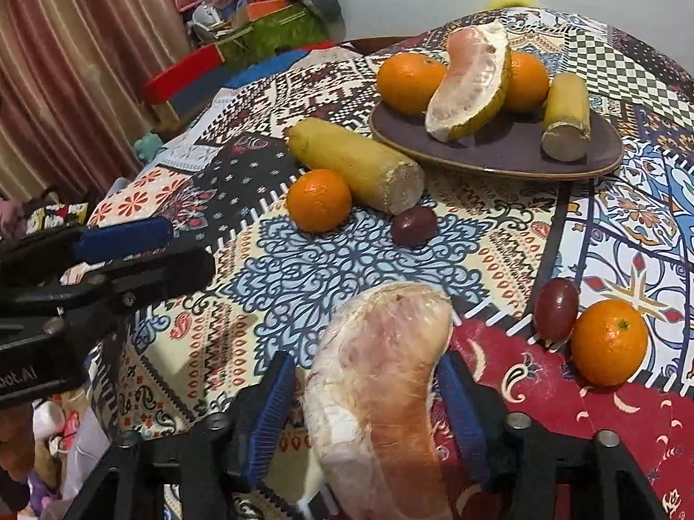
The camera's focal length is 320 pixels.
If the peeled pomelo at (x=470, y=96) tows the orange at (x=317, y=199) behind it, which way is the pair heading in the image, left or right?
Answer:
right
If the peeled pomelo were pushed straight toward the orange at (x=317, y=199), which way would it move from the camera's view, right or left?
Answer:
left
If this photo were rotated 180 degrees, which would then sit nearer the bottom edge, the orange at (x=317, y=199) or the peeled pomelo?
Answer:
the peeled pomelo
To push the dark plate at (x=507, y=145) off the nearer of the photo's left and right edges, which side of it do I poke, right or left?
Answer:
left
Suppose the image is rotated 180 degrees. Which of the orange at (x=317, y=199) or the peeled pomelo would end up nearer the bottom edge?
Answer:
the peeled pomelo
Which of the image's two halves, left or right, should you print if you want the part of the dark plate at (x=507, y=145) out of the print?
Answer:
left
